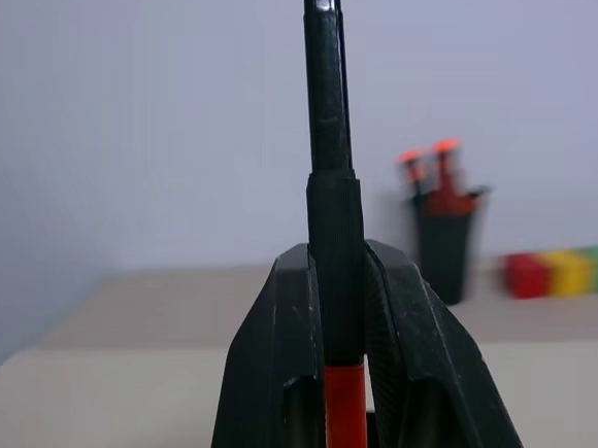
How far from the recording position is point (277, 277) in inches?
3.12

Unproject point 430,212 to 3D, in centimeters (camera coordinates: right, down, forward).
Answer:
(14.7, -1.3, 45.7)

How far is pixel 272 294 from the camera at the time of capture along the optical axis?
0.244ft

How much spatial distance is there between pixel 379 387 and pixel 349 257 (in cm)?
3.1

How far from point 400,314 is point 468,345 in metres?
0.011

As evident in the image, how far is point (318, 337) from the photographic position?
2.55 inches

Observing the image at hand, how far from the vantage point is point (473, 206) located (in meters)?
0.457

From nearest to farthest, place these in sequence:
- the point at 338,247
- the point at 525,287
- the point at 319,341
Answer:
1. the point at 319,341
2. the point at 338,247
3. the point at 525,287

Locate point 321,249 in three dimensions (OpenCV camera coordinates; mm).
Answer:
(5, 6, 93)

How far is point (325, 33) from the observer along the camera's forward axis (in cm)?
9.6

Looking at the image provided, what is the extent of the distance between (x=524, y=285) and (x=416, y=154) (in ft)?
0.659

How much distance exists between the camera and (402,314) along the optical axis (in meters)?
0.068

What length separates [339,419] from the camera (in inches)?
3.88

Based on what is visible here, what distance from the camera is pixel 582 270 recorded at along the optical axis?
47.5 centimetres

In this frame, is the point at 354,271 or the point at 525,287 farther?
the point at 525,287

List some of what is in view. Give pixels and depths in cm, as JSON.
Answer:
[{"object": "black marker", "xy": [324, 156], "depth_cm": 9.6}]

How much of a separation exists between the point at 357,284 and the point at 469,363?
1.36 inches

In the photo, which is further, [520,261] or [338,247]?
[520,261]
